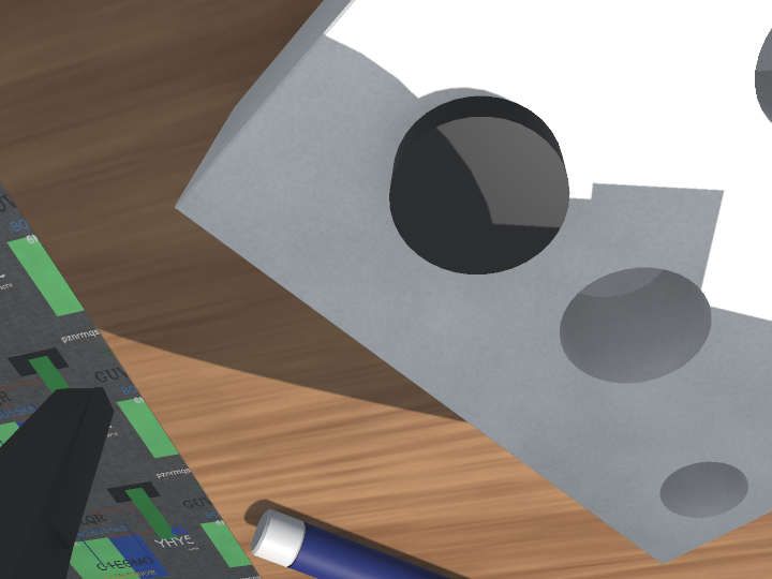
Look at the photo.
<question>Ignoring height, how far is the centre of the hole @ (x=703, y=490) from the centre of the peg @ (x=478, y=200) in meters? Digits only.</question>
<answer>0.097</answer>
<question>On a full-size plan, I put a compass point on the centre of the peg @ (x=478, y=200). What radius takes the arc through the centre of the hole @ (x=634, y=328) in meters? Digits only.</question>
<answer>0.046</answer>
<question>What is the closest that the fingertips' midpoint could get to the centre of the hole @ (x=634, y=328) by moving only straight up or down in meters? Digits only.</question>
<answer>0.040</answer>
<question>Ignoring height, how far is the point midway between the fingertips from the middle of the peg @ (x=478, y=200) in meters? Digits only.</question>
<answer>0.014</answer>
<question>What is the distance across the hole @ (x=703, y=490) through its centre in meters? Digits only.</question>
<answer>0.019</answer>
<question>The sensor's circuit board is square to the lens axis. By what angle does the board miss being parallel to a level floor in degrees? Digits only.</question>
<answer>36</answer>
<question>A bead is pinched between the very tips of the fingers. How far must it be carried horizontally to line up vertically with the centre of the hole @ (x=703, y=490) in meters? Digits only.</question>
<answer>0.088</answer>
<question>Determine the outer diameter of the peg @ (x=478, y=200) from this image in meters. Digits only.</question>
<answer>0.030</answer>
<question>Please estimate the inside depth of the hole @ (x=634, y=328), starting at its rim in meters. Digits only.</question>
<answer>0.030</answer>
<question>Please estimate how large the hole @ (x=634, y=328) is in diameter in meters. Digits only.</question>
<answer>0.029</answer>
